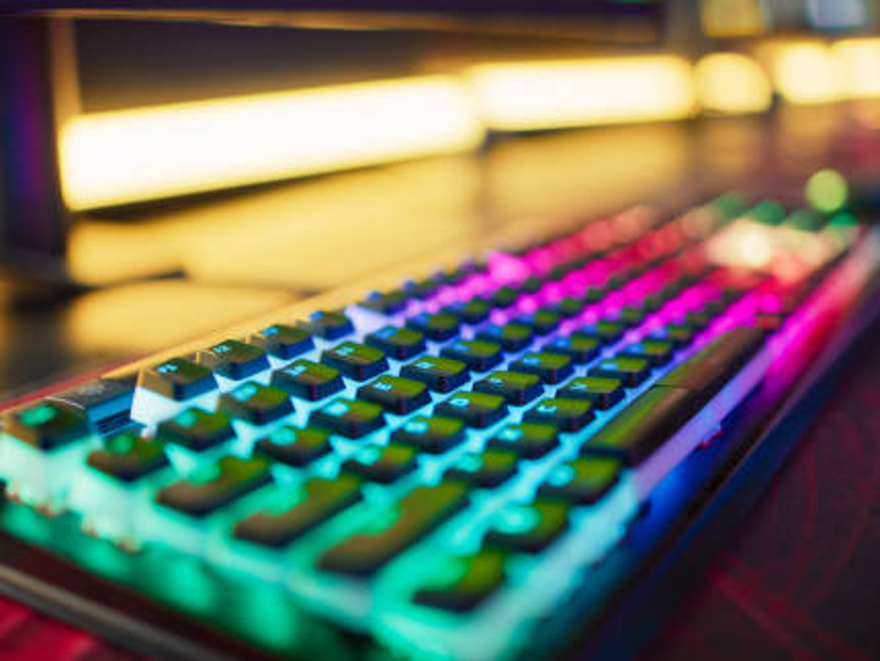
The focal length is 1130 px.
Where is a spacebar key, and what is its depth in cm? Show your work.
Location: (674, 400)
Endpoints: (600, 455), (760, 330)
Size in the image = √((760 - 600)² + (455 - 330)²) = 203 px
Real size ≈ 5.9 cm
Distance = focal length × real size / size in the image = 1130 × 5.9 / 203 = 32.8 cm
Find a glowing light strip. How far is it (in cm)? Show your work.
Location: (262, 138)
Endpoints: (62, 166), (475, 113)
Size in the image = √((475 - 62)² + (166 - 113)²) = 416 px
Real size ≈ 24.9 cm
Distance = focal length × real size / size in the image = 1130 × 24.9 / 416 = 67.6 cm
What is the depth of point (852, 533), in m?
0.326
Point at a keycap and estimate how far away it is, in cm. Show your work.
Location: (396, 529)
Endpoints: (328, 569), (467, 488)
Size in the image = √((467 - 328)² + (569 - 488)²) = 161 px
Real size ≈ 3.7 cm
Distance = focal length × real size / size in the image = 1130 × 3.7 / 161 = 26.0 cm
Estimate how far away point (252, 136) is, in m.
0.678
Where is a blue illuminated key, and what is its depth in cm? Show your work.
Location: (254, 404)
Endpoints: (217, 402), (289, 404)
Size in the image = √((289 - 217)² + (404 - 402)²) = 72 px
Real size ≈ 1.9 cm
Distance = focal length × real size / size in the image = 1130 × 1.9 / 72 = 29.8 cm
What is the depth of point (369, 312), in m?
0.392
